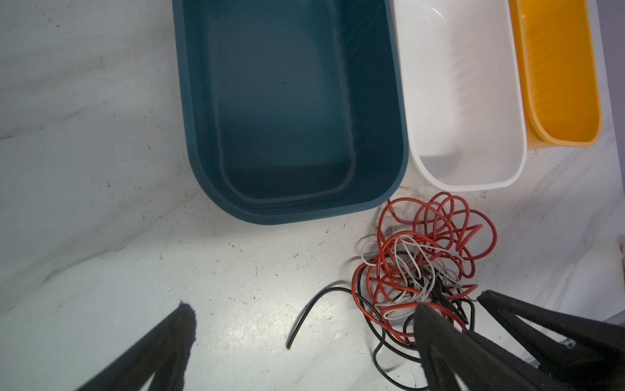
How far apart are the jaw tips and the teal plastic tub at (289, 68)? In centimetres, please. 20.8 centimetres
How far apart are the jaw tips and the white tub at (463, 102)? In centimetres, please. 32.5 centimetres
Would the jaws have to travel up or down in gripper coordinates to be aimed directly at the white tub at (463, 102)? up
